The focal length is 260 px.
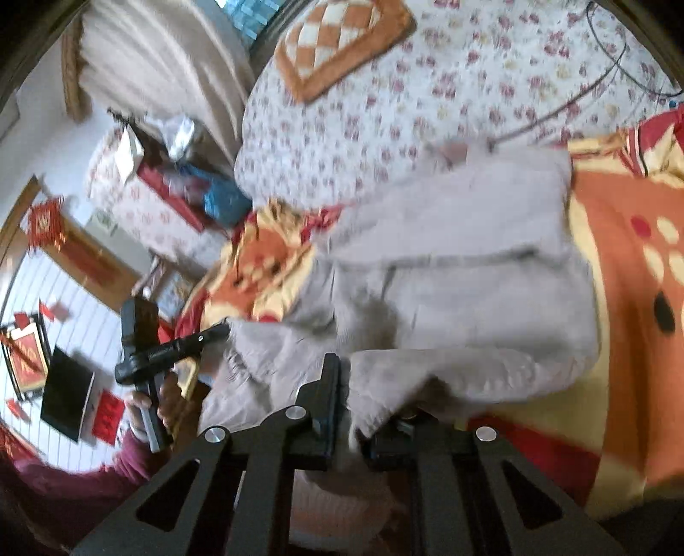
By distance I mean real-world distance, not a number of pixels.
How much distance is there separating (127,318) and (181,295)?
1476 mm

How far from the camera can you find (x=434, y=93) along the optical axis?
38.8cm

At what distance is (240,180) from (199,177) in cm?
29.9

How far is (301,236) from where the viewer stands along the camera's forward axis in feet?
2.470

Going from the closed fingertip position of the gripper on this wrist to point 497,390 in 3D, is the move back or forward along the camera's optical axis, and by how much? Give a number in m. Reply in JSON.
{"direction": "back", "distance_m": 0.024}

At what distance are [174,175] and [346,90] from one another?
102.4cm

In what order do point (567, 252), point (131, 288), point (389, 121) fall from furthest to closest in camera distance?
point (131, 288), point (389, 121), point (567, 252)

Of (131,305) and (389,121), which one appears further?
(389,121)

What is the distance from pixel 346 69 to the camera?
439 mm

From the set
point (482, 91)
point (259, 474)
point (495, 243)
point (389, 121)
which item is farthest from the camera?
point (389, 121)

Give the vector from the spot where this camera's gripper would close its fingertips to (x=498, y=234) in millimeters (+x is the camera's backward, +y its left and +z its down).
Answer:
(-98, -151, -94)

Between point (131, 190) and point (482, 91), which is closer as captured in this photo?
point (482, 91)

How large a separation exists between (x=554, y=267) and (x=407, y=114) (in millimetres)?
442

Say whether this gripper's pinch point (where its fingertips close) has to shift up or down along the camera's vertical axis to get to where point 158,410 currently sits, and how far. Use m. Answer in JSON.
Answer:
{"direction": "down", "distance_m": 0.107}

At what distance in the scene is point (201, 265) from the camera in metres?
1.652

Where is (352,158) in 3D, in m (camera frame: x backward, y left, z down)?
(-0.596, -0.013, -0.334)

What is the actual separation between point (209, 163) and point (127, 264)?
103.8 cm

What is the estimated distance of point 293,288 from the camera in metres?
0.561

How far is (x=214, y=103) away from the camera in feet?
2.507

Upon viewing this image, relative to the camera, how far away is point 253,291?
0.698m

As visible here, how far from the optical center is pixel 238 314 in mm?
675

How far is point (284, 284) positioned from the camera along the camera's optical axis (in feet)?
2.024

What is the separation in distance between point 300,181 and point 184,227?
108.3 centimetres

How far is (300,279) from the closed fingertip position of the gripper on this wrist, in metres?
0.448

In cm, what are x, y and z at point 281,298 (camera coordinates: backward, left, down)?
(-58.7, 14.8, 1.4)

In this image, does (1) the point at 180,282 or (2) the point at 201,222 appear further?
(1) the point at 180,282

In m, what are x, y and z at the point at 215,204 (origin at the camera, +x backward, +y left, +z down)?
(-1.078, 0.615, -0.414)
